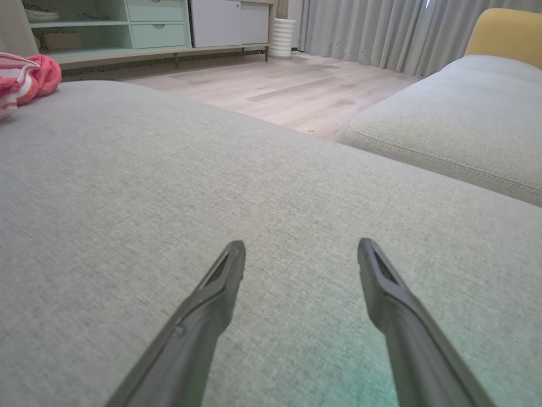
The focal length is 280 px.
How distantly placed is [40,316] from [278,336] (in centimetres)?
10.0

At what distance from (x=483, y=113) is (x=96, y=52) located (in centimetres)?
208.8

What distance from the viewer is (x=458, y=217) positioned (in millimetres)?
188

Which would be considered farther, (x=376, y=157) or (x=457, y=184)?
(x=376, y=157)

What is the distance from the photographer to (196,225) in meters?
0.165

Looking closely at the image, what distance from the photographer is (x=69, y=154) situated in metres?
0.238

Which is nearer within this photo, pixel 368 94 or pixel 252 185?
pixel 252 185

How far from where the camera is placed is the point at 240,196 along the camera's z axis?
19.3 cm

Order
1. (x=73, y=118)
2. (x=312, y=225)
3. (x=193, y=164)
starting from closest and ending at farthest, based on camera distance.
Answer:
(x=312, y=225), (x=193, y=164), (x=73, y=118)

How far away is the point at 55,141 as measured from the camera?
258 millimetres

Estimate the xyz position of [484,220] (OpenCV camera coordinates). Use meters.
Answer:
(0.157, 0.012, 0.189)

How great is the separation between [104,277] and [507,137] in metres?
0.560

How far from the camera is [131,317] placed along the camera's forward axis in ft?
0.386

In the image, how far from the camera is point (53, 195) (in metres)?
0.189

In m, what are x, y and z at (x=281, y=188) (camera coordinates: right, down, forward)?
(0.008, -0.011, 0.203)

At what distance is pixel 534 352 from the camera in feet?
0.338

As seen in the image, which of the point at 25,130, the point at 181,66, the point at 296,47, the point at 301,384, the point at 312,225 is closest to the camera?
the point at 301,384

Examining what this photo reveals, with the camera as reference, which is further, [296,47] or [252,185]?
[296,47]

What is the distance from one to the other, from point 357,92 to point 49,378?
7.590 ft

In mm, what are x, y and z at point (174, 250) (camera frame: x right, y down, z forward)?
(-50, 25, 149)

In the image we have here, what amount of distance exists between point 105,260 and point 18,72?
1.211 ft

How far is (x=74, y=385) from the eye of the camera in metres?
0.098

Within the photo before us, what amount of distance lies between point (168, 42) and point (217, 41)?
16.86 inches
